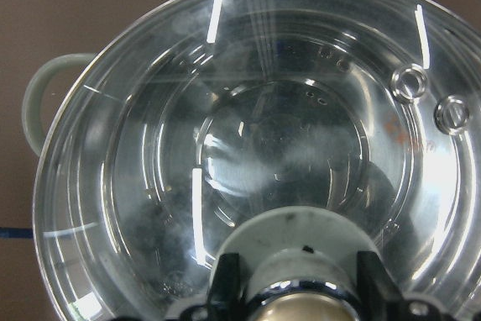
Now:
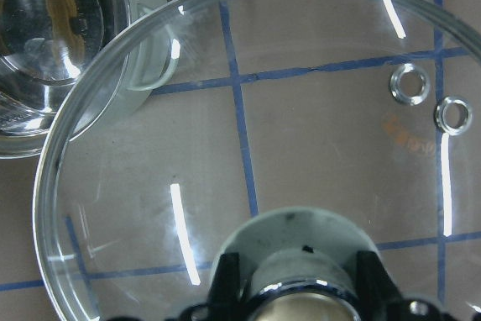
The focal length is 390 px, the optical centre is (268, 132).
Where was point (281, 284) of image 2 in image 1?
moved
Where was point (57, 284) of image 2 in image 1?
moved
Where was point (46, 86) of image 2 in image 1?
hidden
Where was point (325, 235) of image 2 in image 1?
moved
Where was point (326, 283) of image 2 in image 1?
moved
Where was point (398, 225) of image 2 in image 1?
out of view
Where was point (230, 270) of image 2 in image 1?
on the gripper
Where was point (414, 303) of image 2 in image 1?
on the gripper
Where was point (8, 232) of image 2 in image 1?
out of view
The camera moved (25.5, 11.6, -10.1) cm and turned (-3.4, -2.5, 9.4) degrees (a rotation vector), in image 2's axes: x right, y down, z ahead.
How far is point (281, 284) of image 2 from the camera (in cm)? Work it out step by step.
Same point in image 1: it moved, so can't triangulate
Depth by eye ≈ 12.7 cm
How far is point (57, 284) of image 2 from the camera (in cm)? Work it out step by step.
Same point in image 1: it moved, so can't triangulate
Depth by eye ≈ 19.2 cm
